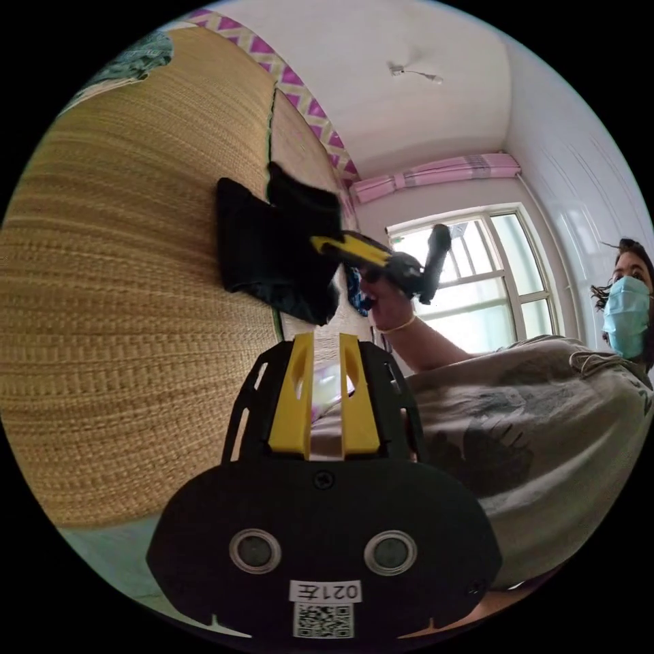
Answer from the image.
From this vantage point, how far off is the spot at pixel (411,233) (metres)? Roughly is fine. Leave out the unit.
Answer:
2.1
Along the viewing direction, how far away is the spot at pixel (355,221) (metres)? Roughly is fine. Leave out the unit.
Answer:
2.0
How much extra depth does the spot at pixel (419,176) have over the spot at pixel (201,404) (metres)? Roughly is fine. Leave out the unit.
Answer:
1.5
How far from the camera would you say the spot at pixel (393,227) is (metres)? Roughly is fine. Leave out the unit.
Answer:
2.1
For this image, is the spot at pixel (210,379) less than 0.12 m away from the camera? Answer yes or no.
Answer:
No.
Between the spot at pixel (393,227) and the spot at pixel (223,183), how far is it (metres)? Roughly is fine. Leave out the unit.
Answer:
2.3
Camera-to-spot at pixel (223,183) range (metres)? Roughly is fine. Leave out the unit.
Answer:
0.3
